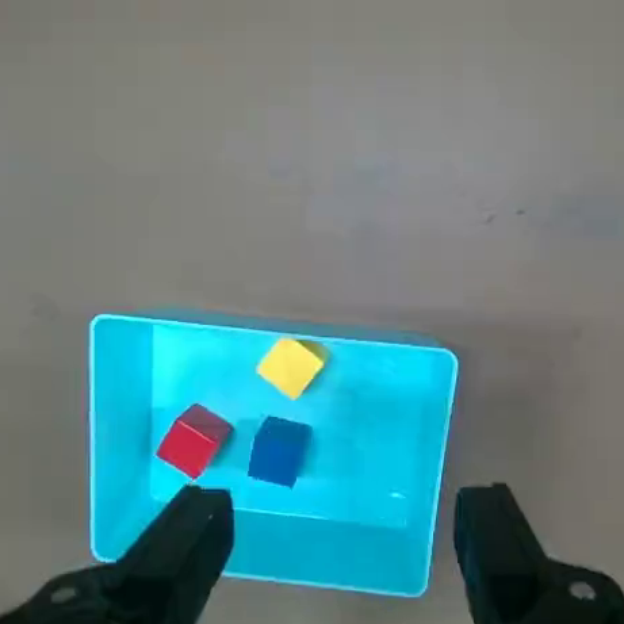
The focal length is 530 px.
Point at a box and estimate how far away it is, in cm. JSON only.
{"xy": [390, 406], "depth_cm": 55.5}
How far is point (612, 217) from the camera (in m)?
0.514
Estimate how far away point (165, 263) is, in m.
0.535
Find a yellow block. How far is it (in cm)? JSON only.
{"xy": [291, 367], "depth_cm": 49.8}
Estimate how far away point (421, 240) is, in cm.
52.3
